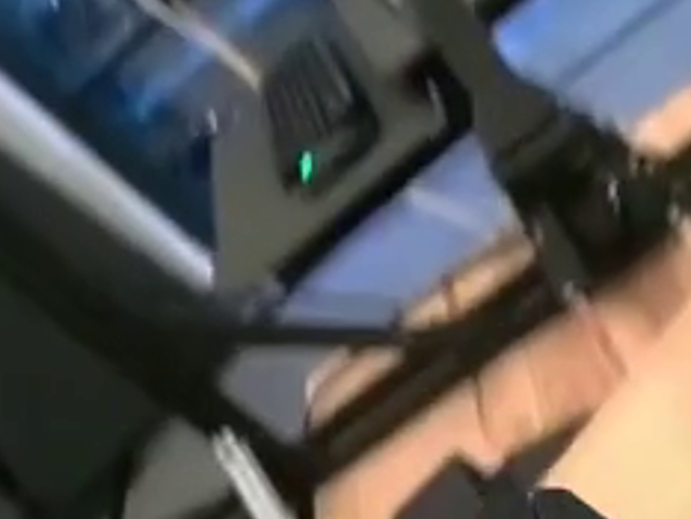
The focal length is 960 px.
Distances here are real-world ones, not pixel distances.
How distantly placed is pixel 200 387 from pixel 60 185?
3.034 m

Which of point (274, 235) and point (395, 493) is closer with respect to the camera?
point (395, 493)

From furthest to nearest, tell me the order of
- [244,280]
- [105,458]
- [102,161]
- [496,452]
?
[102,161] > [105,458] > [244,280] > [496,452]

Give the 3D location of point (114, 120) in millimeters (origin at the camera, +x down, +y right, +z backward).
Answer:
(-533, -890, -3973)

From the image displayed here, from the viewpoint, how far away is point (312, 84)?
1417 mm

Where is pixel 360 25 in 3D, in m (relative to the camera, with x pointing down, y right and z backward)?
(-0.305, 0.024, -1.315)

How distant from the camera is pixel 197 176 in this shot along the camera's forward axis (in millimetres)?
4078

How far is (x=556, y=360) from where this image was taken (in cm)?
77.7

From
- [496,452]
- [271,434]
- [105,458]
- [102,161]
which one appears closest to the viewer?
[496,452]

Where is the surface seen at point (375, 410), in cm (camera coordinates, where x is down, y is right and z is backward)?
(14.1, 2.9, -89.0)

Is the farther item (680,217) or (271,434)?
(271,434)

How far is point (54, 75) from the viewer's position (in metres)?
3.890

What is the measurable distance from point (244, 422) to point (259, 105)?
86.9 centimetres

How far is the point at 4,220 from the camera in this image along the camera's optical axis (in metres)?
0.756

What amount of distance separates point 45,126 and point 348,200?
2898 mm

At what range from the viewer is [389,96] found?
1259mm

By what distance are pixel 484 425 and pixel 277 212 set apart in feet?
1.873

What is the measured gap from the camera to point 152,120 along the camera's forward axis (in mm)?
3980

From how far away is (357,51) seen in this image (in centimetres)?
138.0

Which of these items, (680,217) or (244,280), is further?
(244,280)

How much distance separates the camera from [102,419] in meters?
3.336

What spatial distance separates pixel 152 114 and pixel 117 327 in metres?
3.276

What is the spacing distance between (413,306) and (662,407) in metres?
0.561
